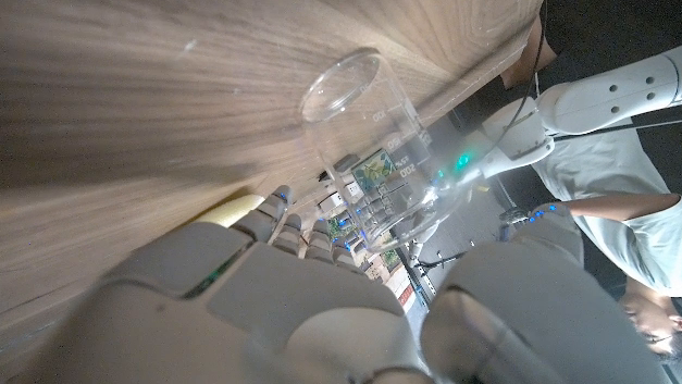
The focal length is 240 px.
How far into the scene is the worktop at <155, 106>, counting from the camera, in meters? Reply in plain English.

Roughly 0.09 m from the viewpoint.

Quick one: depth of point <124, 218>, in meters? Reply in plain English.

Close to 0.14 m.

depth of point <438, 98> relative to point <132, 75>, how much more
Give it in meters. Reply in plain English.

Point <438, 98> sits 0.36 m further back.

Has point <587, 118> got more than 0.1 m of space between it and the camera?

yes

